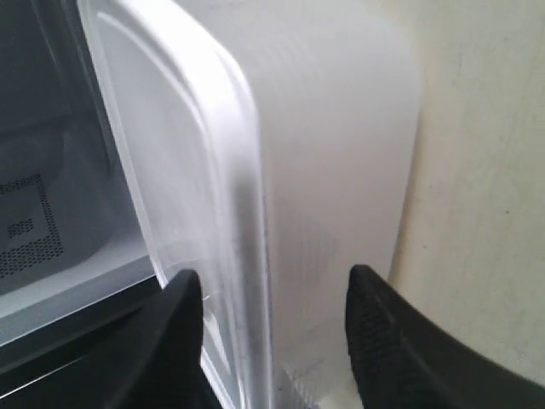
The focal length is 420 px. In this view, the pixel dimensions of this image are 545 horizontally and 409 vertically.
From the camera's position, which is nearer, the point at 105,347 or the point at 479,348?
the point at 105,347

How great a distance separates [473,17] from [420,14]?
0.016 m

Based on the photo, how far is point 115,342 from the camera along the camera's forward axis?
0.257 ft

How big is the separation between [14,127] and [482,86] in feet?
1.633

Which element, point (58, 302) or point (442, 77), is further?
point (58, 302)

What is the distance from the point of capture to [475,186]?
11.2cm

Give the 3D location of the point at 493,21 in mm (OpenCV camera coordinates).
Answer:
(49, -36, 93)

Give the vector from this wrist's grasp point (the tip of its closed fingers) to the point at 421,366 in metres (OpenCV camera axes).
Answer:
(0.026, -0.002, -0.049)

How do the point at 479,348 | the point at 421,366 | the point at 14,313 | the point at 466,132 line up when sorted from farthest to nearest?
the point at 14,313
the point at 479,348
the point at 466,132
the point at 421,366

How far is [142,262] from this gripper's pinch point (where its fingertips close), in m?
0.216

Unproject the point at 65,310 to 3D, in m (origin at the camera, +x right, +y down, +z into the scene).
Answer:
(-0.142, 0.085, 0.291)

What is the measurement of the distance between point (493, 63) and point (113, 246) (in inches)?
11.62

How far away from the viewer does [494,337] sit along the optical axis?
12.4 cm

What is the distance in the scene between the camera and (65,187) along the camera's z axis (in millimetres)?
433

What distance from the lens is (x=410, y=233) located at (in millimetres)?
142

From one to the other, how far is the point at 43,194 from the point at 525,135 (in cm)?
44.2

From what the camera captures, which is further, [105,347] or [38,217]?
[38,217]

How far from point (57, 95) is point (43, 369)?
12.17 inches

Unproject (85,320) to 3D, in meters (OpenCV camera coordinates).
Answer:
(-0.125, 0.090, 0.285)

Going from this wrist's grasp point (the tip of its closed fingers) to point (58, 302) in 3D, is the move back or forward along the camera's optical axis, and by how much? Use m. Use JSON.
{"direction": "forward", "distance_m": 0.170}

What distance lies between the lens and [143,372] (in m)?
0.075

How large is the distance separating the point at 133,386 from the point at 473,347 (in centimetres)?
10.9

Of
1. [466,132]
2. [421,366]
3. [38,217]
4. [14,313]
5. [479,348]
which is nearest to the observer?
[421,366]

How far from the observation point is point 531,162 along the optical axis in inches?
3.78

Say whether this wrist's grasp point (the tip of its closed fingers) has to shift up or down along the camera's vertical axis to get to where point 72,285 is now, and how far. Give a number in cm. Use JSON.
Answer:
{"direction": "down", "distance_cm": 3.7}

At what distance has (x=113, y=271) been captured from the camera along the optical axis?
30.5cm

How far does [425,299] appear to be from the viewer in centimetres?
14.6
